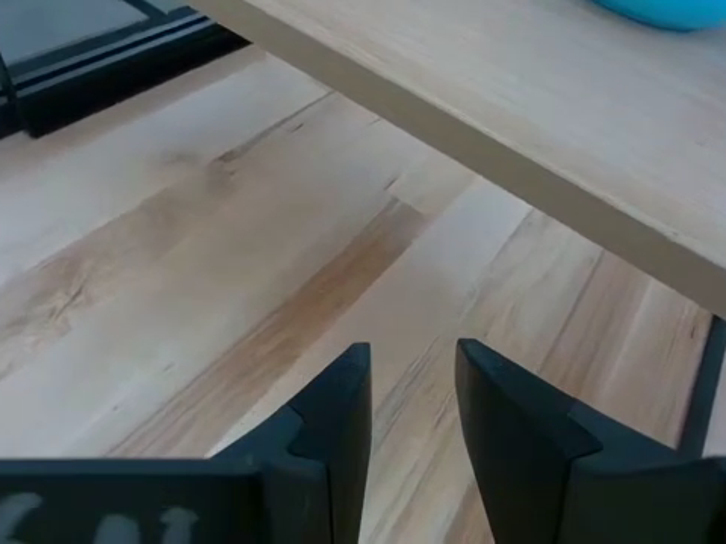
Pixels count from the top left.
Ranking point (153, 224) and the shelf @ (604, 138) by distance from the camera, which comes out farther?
point (153, 224)
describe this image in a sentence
A dark two-jaw gripper points at a bare wood-plank surface, with a pale wooden board at the upper right holding a partly visible blue object.
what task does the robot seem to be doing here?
Unclear, the gripper is open and empty
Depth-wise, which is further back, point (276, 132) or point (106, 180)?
point (276, 132)
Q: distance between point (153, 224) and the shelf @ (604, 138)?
roughly 230mm
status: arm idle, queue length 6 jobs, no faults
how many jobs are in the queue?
There are 6 jobs in the queue.
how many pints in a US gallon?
8 pints
